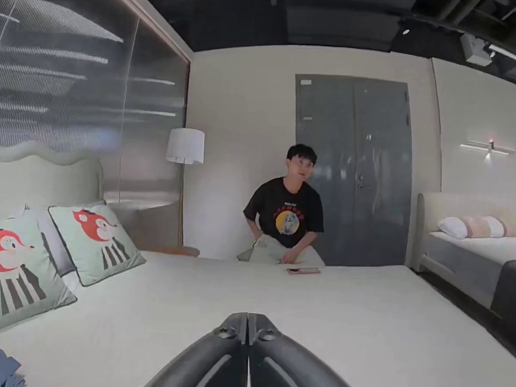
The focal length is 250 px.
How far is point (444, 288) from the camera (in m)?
1.92
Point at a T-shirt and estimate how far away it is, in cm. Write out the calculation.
Position in the image: (287, 215)
Edges: (260, 186), (313, 231)
Span in the image = sqrt((313 - 260)**2 + (231 - 186)**2) = 70 px
Actual span ~ 48.6 cm
Depth = focal length * actual span / span in the image = 250 * 48.6 / 70 = 173.6 cm
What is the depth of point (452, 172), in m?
2.47
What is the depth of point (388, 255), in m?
2.73
